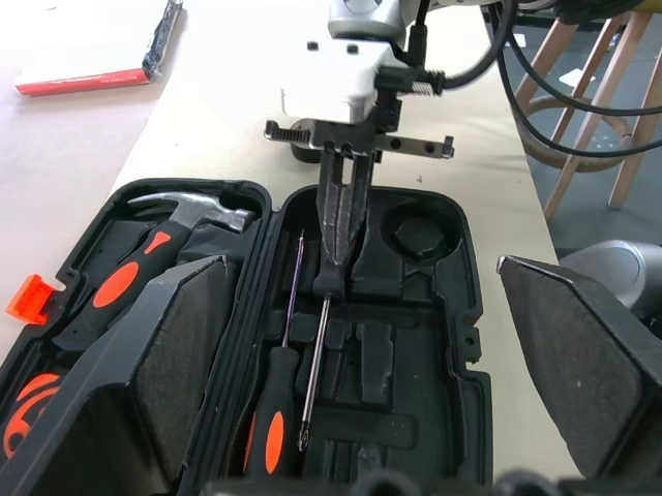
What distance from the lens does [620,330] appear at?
0.214 feet

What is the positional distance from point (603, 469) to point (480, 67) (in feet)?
0.716

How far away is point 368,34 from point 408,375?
0.600 ft

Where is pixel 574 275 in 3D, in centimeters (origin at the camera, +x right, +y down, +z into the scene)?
(4.8, 0.5, 8.0)

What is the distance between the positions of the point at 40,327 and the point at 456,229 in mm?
276

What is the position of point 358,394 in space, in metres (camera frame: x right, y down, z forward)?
(0.016, 0.080, 0.229)

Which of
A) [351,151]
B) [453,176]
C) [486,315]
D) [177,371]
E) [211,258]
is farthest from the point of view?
[453,176]

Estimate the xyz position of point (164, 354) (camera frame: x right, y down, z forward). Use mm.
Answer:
(-27, 17, 67)

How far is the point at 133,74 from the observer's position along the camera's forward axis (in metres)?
0.400

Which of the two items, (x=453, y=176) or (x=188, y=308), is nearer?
(x=188, y=308)

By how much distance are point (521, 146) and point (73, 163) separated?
1.260 ft

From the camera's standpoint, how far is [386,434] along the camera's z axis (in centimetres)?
21.8

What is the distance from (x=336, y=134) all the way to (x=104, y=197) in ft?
0.685

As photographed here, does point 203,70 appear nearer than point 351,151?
No

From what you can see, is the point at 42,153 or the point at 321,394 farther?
the point at 42,153

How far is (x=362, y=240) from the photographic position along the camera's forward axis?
0.283 metres

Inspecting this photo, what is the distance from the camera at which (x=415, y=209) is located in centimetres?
29.9

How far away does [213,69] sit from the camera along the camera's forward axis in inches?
16.86

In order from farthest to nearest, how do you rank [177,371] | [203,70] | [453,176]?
1. [203,70]
2. [453,176]
3. [177,371]

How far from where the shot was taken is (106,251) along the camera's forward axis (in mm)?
285

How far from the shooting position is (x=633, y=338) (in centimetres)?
6.4

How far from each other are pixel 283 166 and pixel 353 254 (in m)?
0.105

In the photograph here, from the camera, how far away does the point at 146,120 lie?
0.377 meters
